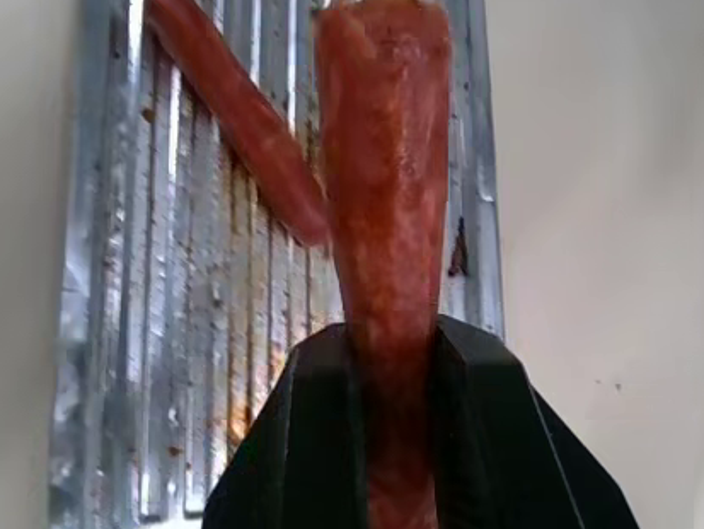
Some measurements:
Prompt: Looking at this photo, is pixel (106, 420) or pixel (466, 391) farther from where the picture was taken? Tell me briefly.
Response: Of pixel (106, 420) and pixel (466, 391), the more distant from the viewpoint is pixel (106, 420).

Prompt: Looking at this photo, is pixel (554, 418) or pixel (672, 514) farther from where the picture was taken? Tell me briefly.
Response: Of pixel (554, 418) and pixel (672, 514), the more distant from the viewpoint is pixel (672, 514).

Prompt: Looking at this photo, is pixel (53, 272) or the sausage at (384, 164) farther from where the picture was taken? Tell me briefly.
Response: Of pixel (53, 272) and the sausage at (384, 164), the more distant from the viewpoint is pixel (53, 272).

